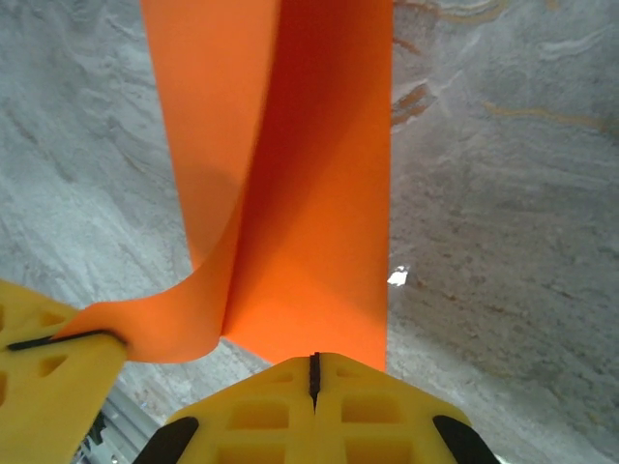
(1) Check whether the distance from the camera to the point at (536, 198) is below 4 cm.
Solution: No.
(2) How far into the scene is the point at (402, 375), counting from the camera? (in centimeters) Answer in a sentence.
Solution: It's 10.9 cm away.
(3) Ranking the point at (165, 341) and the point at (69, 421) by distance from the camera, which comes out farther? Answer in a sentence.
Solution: The point at (165, 341) is more distant.
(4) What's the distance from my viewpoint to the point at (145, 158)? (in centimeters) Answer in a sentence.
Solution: I'd estimate 17.0 cm.
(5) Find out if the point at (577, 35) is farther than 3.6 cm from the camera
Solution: Yes.
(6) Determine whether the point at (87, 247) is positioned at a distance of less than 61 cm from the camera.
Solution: Yes.
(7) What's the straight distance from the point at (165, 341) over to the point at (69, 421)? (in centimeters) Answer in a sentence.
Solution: They're about 3.2 cm apart.
